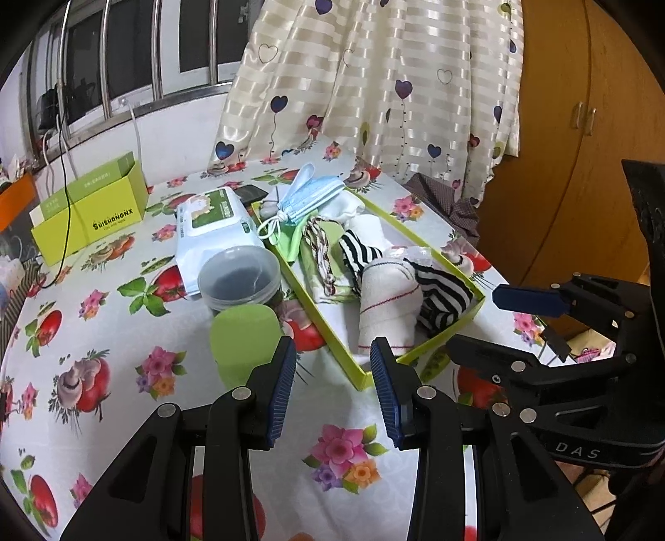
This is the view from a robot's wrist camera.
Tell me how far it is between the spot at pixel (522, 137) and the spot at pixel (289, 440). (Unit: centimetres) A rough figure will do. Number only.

105

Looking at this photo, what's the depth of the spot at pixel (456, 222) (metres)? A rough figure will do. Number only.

0.61

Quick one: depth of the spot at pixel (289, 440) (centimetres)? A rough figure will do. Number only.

16

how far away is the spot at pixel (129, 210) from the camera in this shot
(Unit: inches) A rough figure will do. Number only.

14

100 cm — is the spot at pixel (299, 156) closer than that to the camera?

yep

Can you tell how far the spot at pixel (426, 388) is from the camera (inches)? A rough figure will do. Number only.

3

